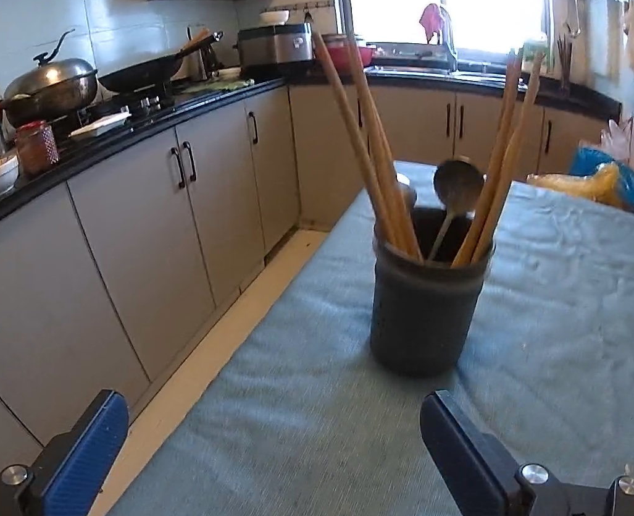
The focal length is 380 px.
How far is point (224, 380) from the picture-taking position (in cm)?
26.3

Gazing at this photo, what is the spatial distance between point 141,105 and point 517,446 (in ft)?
3.952

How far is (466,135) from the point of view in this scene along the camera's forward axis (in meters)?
1.414

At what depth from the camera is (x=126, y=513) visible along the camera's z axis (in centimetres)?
16.8

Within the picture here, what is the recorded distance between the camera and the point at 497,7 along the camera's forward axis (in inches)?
60.46

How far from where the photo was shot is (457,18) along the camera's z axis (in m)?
1.662

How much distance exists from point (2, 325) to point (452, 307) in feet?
2.646

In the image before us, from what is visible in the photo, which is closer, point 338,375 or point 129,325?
point 338,375

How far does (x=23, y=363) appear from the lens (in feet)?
2.045

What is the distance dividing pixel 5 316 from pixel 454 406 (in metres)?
0.827

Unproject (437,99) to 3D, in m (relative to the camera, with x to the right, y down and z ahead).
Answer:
(0.494, -0.639, 1.382)

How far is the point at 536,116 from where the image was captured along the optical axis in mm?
1243

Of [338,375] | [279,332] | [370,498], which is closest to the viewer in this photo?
[370,498]

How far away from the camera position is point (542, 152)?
1305 mm

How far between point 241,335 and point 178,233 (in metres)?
0.451

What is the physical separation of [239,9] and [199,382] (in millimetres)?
2084

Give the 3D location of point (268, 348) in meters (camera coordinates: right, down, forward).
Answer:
(-0.038, 0.071, 0.290)

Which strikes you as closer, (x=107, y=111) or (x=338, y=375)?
(x=338, y=375)

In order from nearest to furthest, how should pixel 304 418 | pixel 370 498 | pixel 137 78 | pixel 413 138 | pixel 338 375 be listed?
pixel 370 498 → pixel 304 418 → pixel 338 375 → pixel 137 78 → pixel 413 138

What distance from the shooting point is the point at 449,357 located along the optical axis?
25.6 centimetres

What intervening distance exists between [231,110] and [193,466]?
4.066ft

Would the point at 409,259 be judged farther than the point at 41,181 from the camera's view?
No

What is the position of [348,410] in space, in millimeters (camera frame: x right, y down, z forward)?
(23, 102, 241)
